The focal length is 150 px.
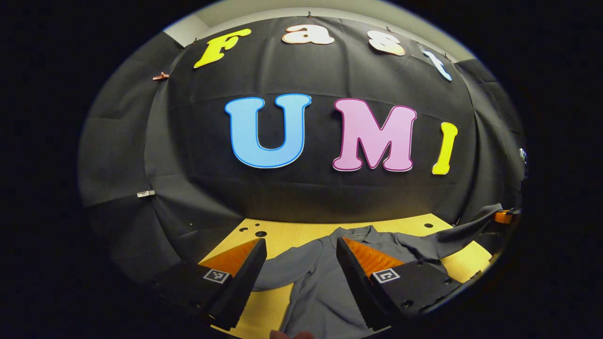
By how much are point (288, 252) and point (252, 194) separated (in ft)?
1.059

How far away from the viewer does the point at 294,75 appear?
0.474m

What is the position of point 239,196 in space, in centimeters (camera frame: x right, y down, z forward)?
(-28.8, 12.6, 65.6)

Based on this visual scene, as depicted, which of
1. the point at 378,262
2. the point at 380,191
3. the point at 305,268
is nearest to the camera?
the point at 378,262

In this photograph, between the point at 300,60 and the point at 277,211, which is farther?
the point at 277,211

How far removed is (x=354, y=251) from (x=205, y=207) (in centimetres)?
78.6

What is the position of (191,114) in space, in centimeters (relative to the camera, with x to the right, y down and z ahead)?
(-51.5, -30.9, 51.7)

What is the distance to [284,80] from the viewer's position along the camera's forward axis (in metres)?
0.483

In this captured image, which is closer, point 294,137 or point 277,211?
point 294,137

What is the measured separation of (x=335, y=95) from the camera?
0.491m

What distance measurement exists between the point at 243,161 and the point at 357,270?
580 mm

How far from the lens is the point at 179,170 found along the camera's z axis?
0.585m

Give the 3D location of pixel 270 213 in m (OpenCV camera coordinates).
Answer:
(-0.145, 0.218, 0.685)

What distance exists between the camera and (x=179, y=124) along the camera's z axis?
1.737 feet

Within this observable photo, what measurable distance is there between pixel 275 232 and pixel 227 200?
0.293 metres

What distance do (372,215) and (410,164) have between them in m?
0.331

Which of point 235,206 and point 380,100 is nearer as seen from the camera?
point 380,100

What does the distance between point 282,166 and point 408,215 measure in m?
0.726

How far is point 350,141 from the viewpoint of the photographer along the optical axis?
21.00 inches

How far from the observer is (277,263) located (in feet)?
1.359

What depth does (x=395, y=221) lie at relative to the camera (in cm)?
64.2

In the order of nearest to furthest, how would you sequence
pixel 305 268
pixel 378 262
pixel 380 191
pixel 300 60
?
1. pixel 378 262
2. pixel 305 268
3. pixel 300 60
4. pixel 380 191

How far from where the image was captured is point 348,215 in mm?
648
